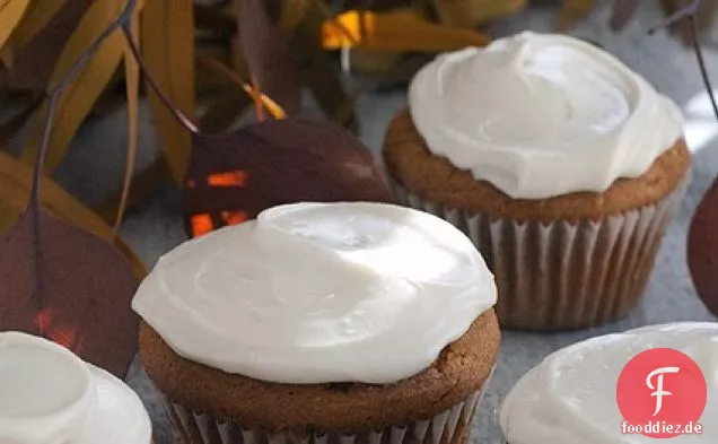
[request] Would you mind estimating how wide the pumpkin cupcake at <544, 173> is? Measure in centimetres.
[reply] 6.6 cm.
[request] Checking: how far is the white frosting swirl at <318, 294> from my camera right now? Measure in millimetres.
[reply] 359 mm.
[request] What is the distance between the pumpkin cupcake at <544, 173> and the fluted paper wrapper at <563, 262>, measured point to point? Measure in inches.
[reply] 1.0 in.
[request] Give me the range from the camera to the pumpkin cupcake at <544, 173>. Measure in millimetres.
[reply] 407 mm.
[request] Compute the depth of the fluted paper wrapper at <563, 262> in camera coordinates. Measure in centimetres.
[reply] 42.4 cm.
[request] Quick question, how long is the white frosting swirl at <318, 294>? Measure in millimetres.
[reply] 66 mm.
